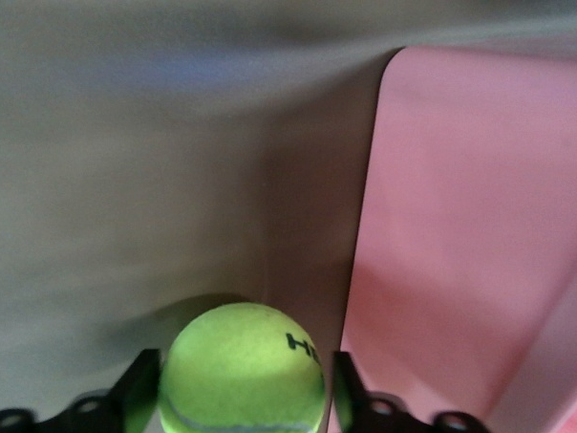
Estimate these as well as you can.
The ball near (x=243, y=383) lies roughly 4.2 centimetres from the fingertips.
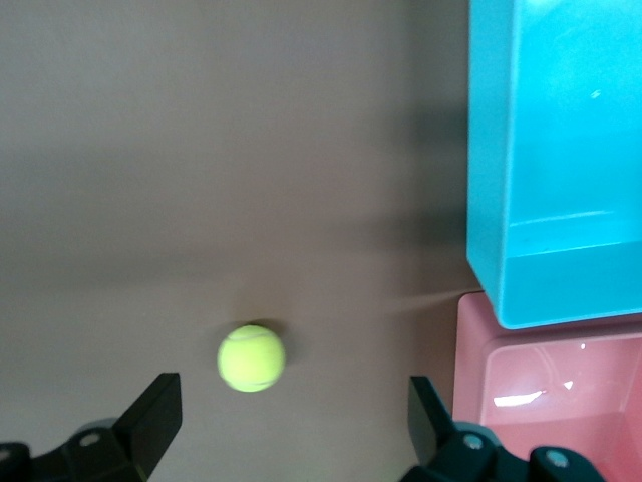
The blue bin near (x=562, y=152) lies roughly 34.1 centimetres from the fingertips.
